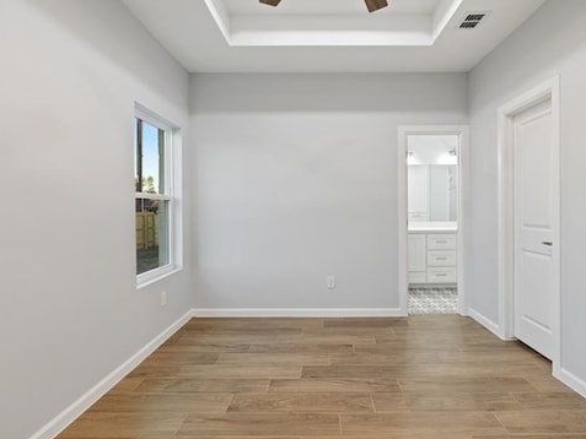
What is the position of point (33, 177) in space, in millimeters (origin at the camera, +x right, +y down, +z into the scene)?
(-1214, -202, 1835)

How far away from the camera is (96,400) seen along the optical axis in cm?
234

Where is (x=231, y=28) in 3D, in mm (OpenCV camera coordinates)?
(-522, -1658, 3232)

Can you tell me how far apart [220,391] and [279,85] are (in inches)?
116

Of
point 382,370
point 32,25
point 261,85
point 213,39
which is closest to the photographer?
point 32,25

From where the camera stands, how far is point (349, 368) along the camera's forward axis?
2.67 m

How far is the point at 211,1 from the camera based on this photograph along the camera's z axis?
271 centimetres

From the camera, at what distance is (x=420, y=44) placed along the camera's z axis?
124 inches

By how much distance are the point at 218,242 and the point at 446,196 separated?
145 inches

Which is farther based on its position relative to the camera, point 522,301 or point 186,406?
point 522,301

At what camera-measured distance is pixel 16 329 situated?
5.76ft

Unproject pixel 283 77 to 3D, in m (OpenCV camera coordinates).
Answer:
(-0.09, -1.49, 3.89)

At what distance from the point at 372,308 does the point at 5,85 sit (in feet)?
11.3

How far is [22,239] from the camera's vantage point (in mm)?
1780

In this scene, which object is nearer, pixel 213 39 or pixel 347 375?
pixel 347 375

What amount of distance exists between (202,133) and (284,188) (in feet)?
3.44

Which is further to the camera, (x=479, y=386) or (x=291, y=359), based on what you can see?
(x=291, y=359)

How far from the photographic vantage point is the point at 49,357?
6.42 feet

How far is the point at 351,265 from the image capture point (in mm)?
3938

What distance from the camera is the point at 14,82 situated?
1.73m

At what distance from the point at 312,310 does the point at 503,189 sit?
220 cm

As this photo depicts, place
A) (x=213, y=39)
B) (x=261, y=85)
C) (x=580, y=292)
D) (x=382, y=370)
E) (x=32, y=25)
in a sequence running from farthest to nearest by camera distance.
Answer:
(x=261, y=85)
(x=213, y=39)
(x=382, y=370)
(x=580, y=292)
(x=32, y=25)

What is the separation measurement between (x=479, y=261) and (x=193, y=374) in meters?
2.82
